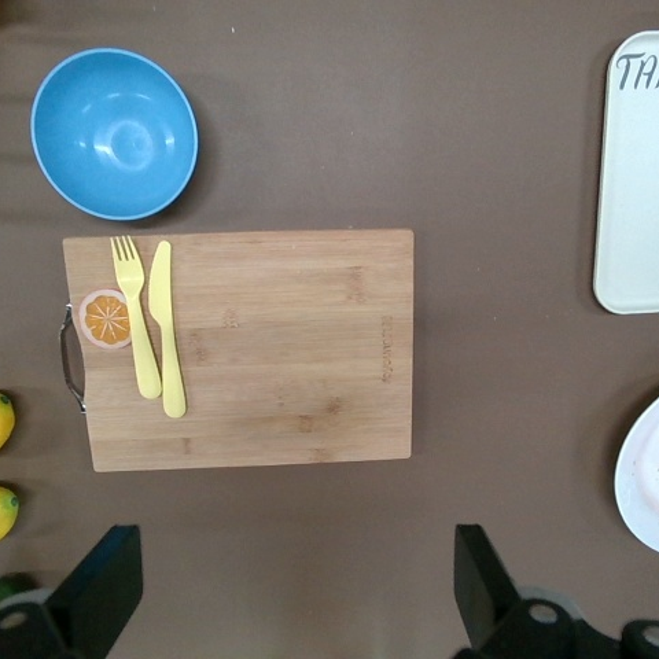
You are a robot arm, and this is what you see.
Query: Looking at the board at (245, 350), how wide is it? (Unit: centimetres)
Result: About 23.8 cm, judging by the image.
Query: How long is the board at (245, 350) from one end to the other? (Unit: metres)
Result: 0.350 m end to end.
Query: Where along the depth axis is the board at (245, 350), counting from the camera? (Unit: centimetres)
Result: Approximately 52.7 cm.
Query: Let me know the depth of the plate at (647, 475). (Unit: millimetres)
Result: Looks like 591 mm.
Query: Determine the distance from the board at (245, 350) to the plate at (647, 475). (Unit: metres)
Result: roughly 0.466 m
